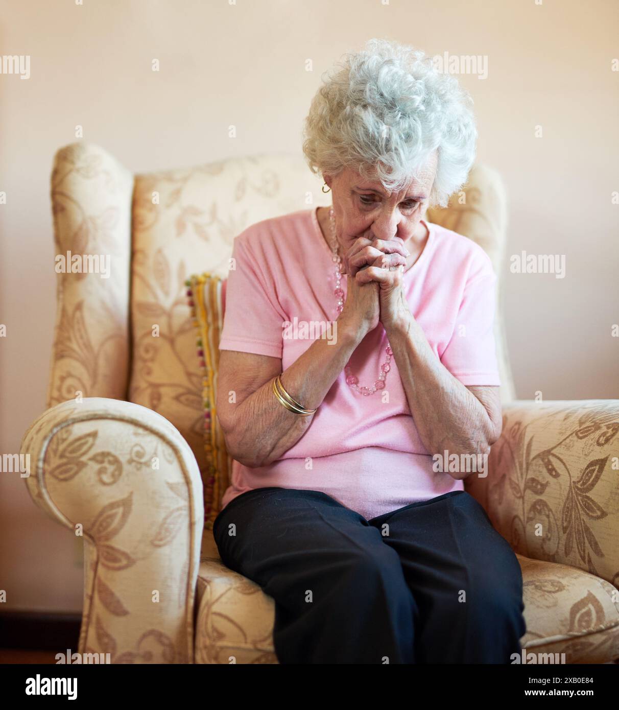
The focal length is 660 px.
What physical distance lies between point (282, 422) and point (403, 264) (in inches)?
13.7

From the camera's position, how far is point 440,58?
1829 millimetres

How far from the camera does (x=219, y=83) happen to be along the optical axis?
184 centimetres

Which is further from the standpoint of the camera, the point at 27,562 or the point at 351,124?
the point at 27,562

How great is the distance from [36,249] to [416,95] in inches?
47.2

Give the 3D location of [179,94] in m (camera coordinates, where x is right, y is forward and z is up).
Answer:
(-0.36, 1.85, 0.72)

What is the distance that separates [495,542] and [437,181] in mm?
643

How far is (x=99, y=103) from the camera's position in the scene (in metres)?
1.84

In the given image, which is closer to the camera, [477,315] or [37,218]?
[477,315]

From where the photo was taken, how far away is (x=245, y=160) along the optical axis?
5.47 ft

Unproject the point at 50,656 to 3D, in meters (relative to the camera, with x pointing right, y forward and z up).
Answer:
(-0.70, 1.79, -0.81)

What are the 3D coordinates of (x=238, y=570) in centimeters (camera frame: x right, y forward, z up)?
(-11, 105, -34)

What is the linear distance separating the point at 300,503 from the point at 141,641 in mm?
311

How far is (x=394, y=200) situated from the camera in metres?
1.13

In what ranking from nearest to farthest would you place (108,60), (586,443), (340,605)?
(340,605)
(586,443)
(108,60)

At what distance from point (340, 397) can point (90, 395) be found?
58 cm

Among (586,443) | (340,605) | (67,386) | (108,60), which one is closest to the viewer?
(340,605)

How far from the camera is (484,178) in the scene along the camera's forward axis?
64.3 inches

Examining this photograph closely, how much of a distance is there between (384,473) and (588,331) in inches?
39.9

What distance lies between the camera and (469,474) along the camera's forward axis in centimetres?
123

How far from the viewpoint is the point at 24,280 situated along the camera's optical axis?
6.05 feet

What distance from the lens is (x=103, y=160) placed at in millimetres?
1520

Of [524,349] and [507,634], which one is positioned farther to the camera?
[524,349]
